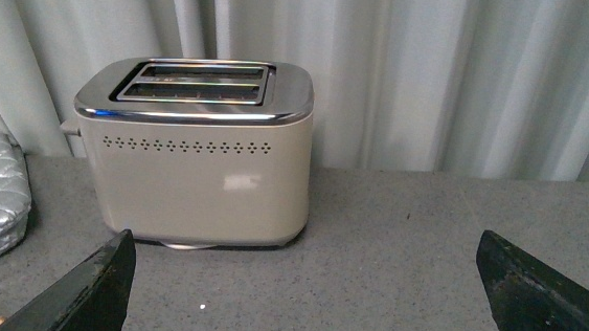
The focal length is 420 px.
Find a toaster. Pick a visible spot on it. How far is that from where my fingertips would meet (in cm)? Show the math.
Where the fingertips would meet: pixel (295, 241), depth ≈ 10.0 cm
Toaster: pixel (198, 142), depth ≈ 41.3 cm
Forward = object depth − fingertip depth = 41.3 − 10.0 = 31.3 cm
Right of the fingertips ≈ -7.2 cm
Down from the fingertips ≈ -2.7 cm
Distance = √(forward² + right² + down²) = √(31.3² + (-7.2)² + (-2.7)²) = 32.2 cm
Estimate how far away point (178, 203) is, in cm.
45.3
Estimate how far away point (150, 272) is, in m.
0.463
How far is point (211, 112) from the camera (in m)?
0.398
